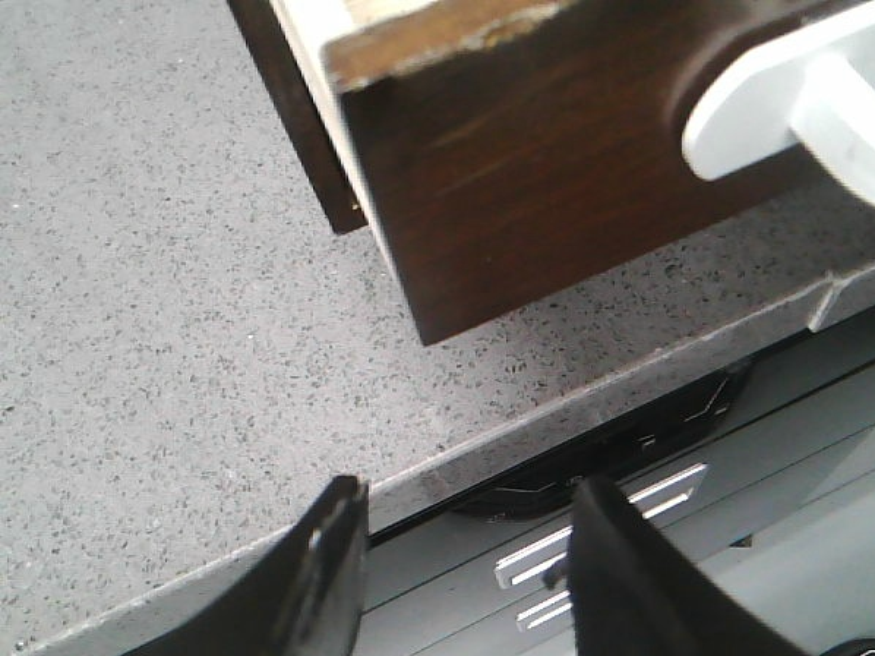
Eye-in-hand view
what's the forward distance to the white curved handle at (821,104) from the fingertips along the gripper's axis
22 millimetres
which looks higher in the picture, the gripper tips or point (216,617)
the gripper tips
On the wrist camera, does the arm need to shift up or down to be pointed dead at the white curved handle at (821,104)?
up
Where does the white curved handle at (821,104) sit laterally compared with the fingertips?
57 millimetres right
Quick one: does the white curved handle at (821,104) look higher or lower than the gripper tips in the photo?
higher
